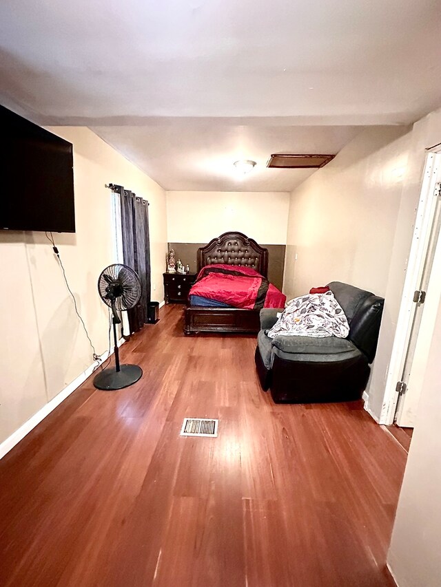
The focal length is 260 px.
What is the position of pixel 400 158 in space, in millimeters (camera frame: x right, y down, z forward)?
(1304, -977, 1900)

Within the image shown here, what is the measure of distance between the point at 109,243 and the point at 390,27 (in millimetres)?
2859

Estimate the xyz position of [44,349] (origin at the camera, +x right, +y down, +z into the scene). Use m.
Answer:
(-1.35, 0.43, 2.02)

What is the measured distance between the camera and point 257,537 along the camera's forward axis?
124cm

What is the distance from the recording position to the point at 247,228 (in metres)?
5.57

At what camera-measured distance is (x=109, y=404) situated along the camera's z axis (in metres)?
2.20

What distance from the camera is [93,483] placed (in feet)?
4.90

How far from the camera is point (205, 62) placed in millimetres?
1174

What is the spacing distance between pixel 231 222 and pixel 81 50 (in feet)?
14.9

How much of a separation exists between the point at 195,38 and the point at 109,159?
2.28m

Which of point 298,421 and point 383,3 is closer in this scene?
point 383,3

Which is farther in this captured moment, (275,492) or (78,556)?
(275,492)

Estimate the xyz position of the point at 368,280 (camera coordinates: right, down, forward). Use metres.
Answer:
(1.28, -0.11, 2.26)

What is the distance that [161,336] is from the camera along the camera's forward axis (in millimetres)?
3676

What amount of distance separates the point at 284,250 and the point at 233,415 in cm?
426

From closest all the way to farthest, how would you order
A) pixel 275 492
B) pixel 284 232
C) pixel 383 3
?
pixel 383 3, pixel 275 492, pixel 284 232

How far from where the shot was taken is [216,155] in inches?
124

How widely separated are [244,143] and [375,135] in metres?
1.19

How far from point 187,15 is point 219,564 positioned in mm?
2172

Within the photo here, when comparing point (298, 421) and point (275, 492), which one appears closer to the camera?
point (275, 492)

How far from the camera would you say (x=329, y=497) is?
144 cm

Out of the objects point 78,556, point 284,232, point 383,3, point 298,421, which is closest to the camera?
point 383,3

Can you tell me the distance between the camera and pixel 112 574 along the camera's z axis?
1.09 m
